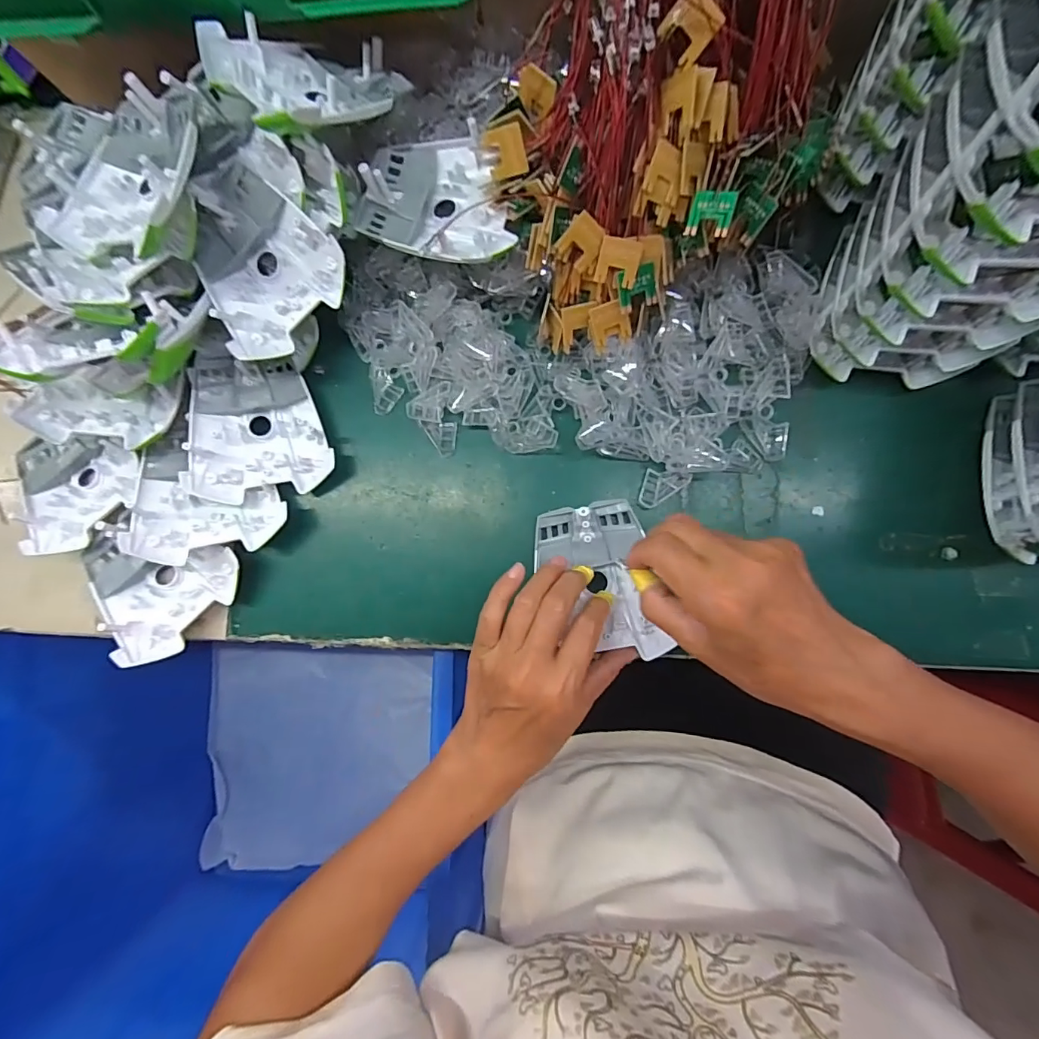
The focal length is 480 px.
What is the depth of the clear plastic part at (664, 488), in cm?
34.5
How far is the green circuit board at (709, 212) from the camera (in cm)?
28.6
